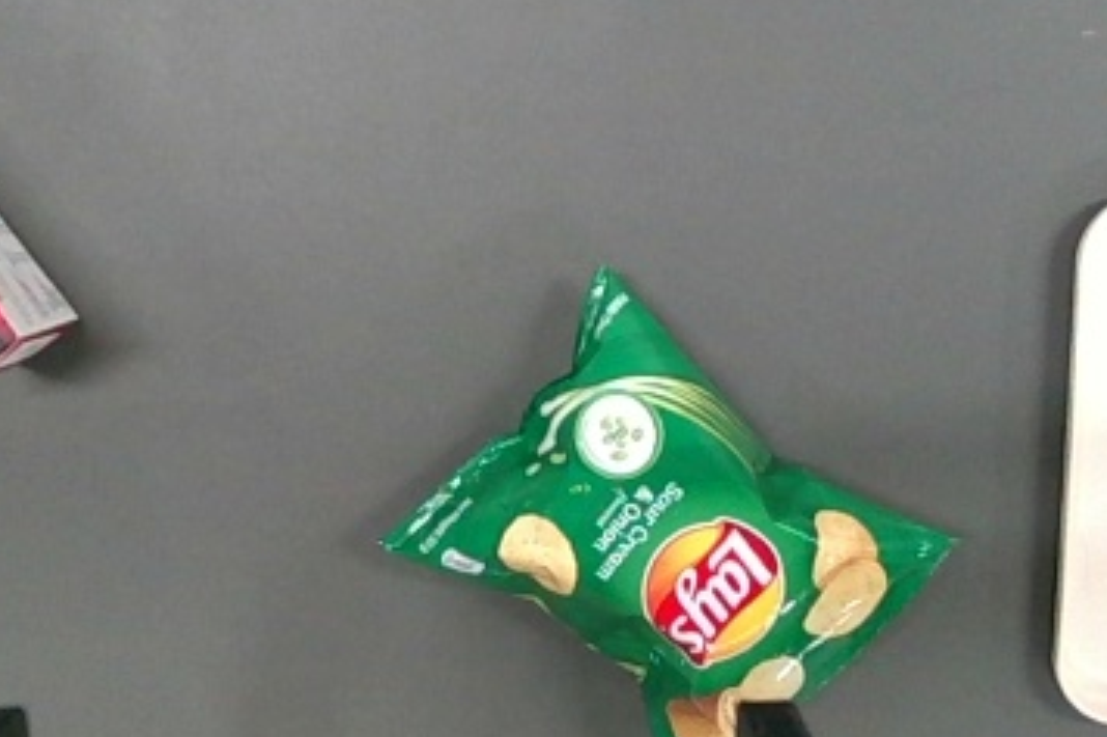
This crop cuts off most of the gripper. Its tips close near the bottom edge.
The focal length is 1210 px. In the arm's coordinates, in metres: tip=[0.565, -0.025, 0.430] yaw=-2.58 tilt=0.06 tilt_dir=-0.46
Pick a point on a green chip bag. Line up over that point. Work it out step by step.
Green chip bag: at (735, 576)
Going straight down, the gripper lands at: (458, 325)
Gap right in the picture ≈ 0.118 m
Gap up in the picture ≈ -0.099 m
Picture right, in the arm's axes = (cos(yaw), sin(yaw)) = (cos(-2.58), sin(-2.58)) = (-0.846, -0.533)
Picture up, in the arm's axes = (-sin(yaw), cos(yaw)) = (0.533, -0.846)
Move = gap right × picture right + gap up × picture up = 0.118 × (-0.846, -0.533) + (-0.099) × (0.533, -0.846) = (-0.153, 0.021) m
Target = tip + move = (0.565, -0.025) + (-0.153, 0.021) = (0.412, -0.004) m
Distance to move = √((-0.153)² + 0.021²) = 0.154 m
Lined up before the move (within 0.02 m)? 0.154 ≥ 0.02, so no
